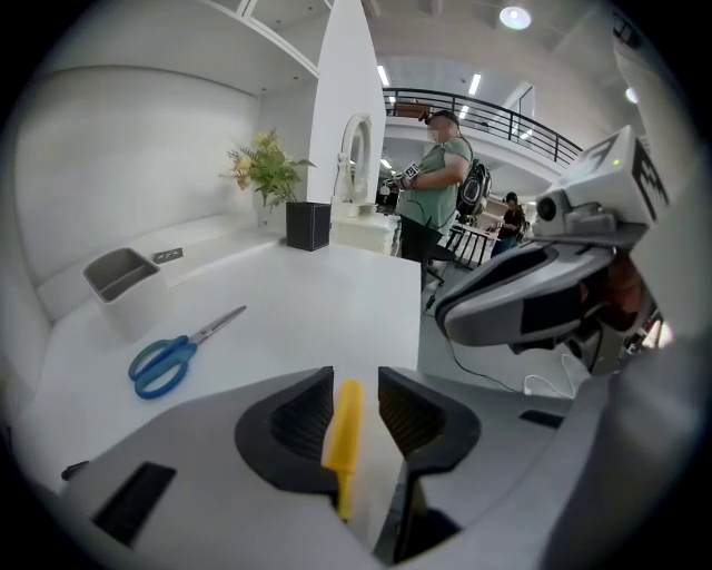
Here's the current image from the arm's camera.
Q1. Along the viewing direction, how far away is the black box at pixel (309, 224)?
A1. It's 39.4 centimeters away.

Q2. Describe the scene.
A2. A gripper holds a yellow object over a white desk with blue-handled scissors, a divided holder and flowers in a dark square pot. Another gripper-like device is on the right. Behind it, a person in a green shirt stands in a large indoor space with a railed upper level.

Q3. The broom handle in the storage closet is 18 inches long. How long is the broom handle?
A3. The broom handle is 18 inches long.

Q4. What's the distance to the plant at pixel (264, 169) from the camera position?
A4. The camera is 28.8 centimeters from the plant at pixel (264, 169).

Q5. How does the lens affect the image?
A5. Fisheye distortion with dark corners

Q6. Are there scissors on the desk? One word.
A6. Yes

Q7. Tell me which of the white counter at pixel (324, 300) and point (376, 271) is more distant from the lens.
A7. It's point (376, 271).

